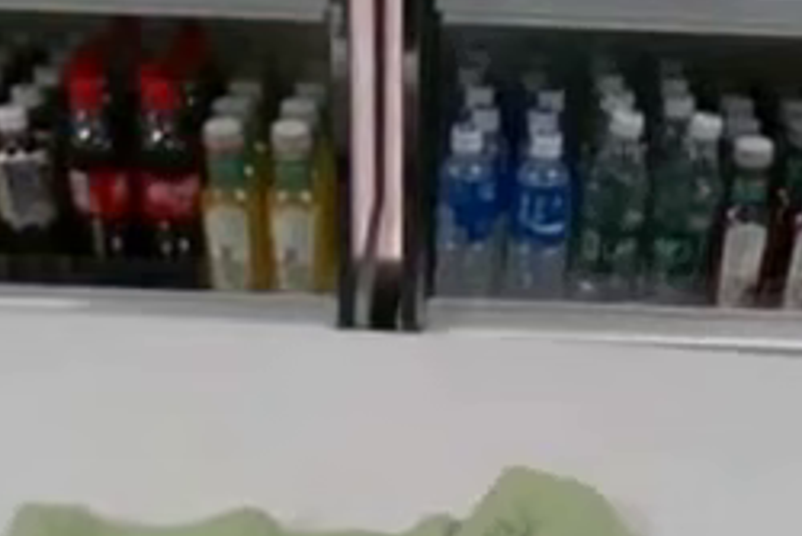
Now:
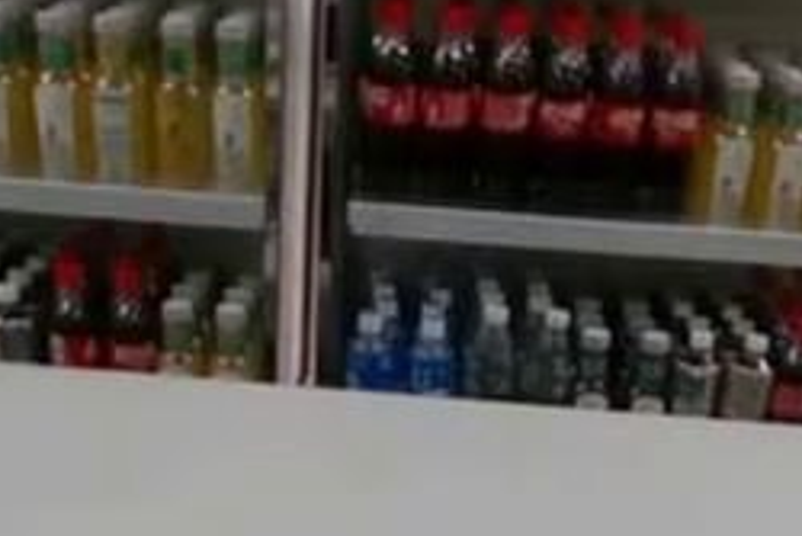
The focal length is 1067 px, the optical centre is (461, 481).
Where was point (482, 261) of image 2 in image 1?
[602, 49]
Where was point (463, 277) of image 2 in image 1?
[578, 72]
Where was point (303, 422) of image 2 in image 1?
[472, 446]
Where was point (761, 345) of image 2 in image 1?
out of view
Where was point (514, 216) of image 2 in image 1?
out of view
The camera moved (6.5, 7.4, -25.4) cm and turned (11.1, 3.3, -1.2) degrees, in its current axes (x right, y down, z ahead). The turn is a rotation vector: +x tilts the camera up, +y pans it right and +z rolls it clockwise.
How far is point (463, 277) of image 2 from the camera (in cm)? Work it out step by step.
In image 1: (578, 72)
Lens distortion: small
With the camera's turn undone = (578, 72) rotated by (-11.1, -3.3, 1.2) degrees = (517, 298)
Disparity in x = 517 − 463 = 54 px
Pixels from centre = 517 − 461 = 56 px
Depth = (focal length × move right − pixels from centre × move ahead) / disparity = (1067 × 6.5 − 56 × (-25.4)) / 54 = (6935.5 − (-1422.4)) / 54 = 8357.9 / 54 = 154.8 cm
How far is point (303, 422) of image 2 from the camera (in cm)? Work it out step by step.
In image 1: (472, 446)
Lens distortion: small
With the camera's turn undone = (472, 446) rotated by (-11.1, -3.3, 1.2) degrees = (409, 654)
Disparity in y = 654 − 422 = 232 px
Pixels from centre = 654 − 481 = 173 px
Depth = (focal length × move down − pixels from centre × move ahead) / disparity = (1067 × 7.4 − 173 × (-25.4)) / 232 = (7895.8 − (-4394.2)) / 232 = 12290 / 232 = 53.0 cm
